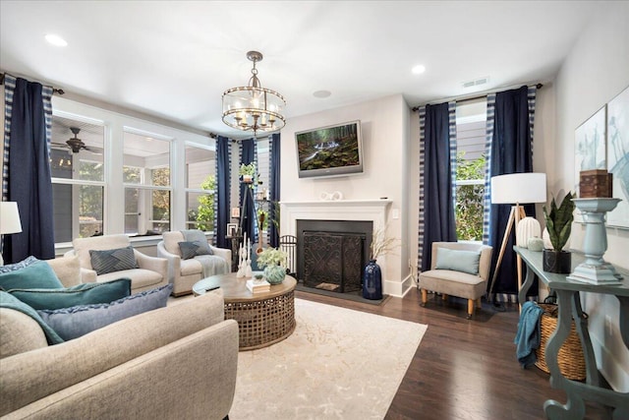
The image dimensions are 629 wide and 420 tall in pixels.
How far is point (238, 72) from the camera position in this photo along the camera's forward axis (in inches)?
131

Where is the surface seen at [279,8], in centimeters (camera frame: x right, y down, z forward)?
(-28, -161, 225)

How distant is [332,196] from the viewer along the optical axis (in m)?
4.39

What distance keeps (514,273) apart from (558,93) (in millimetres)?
2217

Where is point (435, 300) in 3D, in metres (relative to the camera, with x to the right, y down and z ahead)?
(1.62, 1.21, 3.76)

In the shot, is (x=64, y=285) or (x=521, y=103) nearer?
(x=64, y=285)

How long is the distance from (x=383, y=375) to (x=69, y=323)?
193 cm

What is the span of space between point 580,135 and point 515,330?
76.9 inches

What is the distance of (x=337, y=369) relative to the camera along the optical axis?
2148 millimetres

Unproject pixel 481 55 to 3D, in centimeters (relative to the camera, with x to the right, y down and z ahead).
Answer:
(173, -160, 292)

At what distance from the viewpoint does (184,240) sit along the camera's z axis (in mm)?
4453

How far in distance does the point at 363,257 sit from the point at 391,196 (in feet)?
3.20

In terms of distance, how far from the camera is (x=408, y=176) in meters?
4.32

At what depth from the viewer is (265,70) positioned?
3.27 metres

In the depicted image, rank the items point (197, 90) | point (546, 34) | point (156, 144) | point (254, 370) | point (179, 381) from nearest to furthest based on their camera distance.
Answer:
point (179, 381)
point (254, 370)
point (546, 34)
point (197, 90)
point (156, 144)

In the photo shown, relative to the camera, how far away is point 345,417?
65.1 inches

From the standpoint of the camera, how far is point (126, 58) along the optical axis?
3.00 m

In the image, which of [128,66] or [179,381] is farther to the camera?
[128,66]

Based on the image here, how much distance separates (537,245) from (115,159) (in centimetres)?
555

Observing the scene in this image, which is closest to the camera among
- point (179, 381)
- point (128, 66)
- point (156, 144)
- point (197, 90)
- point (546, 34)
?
point (179, 381)

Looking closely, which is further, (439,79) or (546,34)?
(439,79)

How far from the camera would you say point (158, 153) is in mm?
5164

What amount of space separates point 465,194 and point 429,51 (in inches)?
86.1
